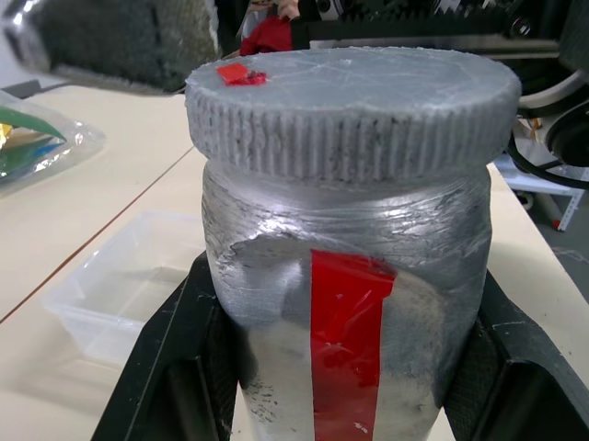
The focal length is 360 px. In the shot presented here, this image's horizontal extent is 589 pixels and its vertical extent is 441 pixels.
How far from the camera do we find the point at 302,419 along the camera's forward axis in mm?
70

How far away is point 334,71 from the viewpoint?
0.061 meters

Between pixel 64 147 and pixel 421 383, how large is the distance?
47.6 cm

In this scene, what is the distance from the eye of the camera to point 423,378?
0.063m

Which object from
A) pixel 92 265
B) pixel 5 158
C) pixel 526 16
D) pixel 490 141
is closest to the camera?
pixel 490 141

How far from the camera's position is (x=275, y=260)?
5.6 cm

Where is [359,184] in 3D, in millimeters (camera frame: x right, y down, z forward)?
(9, -5, 50)

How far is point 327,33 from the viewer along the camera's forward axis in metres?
0.091

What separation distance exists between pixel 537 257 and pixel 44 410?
1.138 ft

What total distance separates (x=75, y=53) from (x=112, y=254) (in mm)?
210

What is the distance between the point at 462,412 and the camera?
6.7 cm

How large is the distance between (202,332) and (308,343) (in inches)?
0.70

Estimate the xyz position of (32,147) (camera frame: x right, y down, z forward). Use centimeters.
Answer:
(-27.9, -8.0, 38.2)

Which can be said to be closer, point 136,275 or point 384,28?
point 384,28

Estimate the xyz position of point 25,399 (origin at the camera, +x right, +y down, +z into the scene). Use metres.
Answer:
(-0.140, 0.093, 0.187)

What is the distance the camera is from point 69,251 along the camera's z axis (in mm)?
290

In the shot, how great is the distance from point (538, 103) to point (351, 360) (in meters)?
0.222

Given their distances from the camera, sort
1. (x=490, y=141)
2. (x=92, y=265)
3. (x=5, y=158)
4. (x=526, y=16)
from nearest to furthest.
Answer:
(x=490, y=141) → (x=526, y=16) → (x=92, y=265) → (x=5, y=158)

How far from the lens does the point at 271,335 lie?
62 millimetres

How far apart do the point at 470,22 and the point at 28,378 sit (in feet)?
0.840

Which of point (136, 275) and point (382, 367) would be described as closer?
point (382, 367)

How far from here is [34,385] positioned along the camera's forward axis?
7.61 inches

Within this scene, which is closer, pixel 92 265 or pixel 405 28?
pixel 405 28
